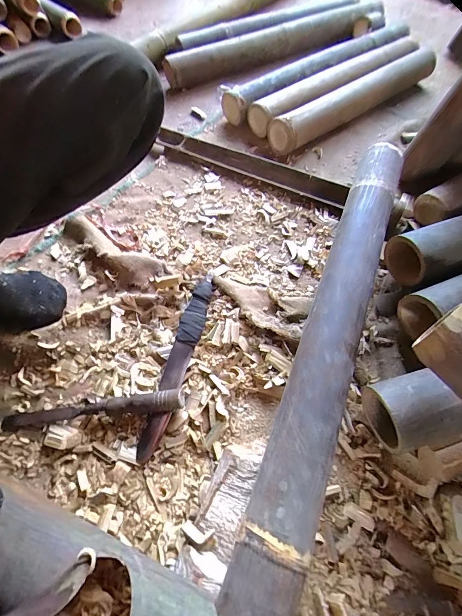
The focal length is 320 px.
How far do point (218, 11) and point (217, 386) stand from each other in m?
1.097

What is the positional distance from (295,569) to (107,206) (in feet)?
1.998

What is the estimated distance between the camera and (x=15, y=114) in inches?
11.76

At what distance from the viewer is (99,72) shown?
1.011 feet

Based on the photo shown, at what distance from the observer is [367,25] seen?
2.648ft

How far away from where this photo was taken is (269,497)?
300 mm

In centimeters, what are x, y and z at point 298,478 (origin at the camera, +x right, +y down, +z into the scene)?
(6.1, 15.2, 30.1)

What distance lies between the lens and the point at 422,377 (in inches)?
15.15

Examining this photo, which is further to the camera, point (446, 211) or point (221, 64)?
point (221, 64)

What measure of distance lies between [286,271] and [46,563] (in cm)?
45.4

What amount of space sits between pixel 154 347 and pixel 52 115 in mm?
306

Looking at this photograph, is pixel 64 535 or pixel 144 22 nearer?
pixel 64 535

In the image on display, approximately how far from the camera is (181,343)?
0.474 m

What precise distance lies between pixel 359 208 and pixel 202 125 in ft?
1.569

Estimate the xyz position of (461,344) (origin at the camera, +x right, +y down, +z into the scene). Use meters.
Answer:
(0.204, 0.032, 0.287)

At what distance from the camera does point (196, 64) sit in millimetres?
814

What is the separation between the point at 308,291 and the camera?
1.724 ft

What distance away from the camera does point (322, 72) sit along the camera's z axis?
69.4 cm

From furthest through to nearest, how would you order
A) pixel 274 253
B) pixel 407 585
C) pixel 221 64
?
pixel 221 64 > pixel 274 253 > pixel 407 585

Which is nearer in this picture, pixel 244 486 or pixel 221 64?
pixel 244 486

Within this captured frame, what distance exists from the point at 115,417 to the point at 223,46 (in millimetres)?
867

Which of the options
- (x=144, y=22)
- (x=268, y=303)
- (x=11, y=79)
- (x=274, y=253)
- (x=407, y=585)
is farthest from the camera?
(x=144, y=22)

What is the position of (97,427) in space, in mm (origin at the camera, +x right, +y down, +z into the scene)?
(-175, 156, 439)
